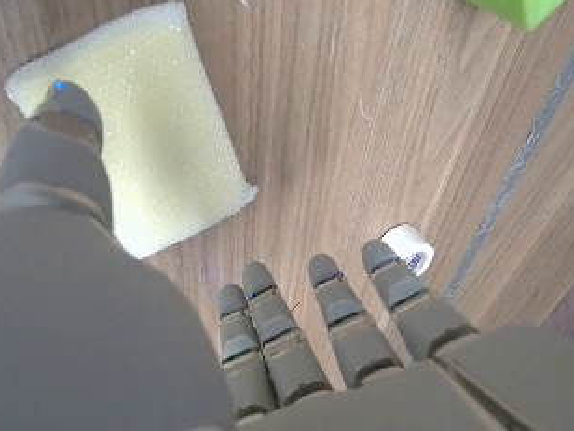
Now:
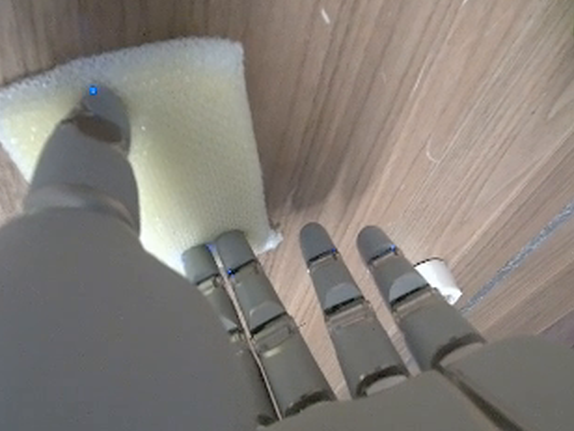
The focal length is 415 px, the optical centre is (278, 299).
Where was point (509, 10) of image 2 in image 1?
out of view
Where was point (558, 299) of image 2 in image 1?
[552, 269]
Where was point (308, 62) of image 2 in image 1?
[238, 38]
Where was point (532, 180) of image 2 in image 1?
[469, 132]
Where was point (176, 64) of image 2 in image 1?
[135, 43]
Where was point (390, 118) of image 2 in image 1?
[319, 81]
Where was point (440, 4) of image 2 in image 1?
out of view
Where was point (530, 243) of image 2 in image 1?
[495, 202]
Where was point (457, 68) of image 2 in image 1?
[362, 31]
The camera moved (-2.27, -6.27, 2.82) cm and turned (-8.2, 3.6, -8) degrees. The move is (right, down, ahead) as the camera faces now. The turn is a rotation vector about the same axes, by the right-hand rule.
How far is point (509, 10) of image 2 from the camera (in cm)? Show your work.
In image 1: out of view, so can't triangulate
Depth by eye: about 15.3 cm
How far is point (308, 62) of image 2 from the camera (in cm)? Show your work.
In image 1: (238, 38)
Lens distortion: small, but non-square pixels can throw off triangulation
Depth by eye: about 14.3 cm
